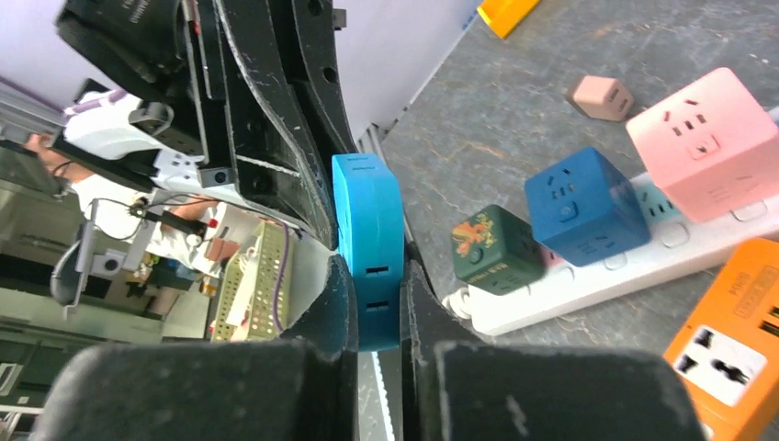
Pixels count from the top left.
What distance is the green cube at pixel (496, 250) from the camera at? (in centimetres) Looks like 31.8 cm.
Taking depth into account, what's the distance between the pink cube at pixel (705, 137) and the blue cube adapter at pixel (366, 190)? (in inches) Around 8.4 in.
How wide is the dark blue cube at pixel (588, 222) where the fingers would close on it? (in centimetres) Close to 7.7 cm.
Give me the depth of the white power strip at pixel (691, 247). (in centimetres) 26.2 cm or so.
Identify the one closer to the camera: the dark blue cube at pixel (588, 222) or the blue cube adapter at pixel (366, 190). Going with the blue cube adapter.
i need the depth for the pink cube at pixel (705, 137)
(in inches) I'd say 8.7 in.
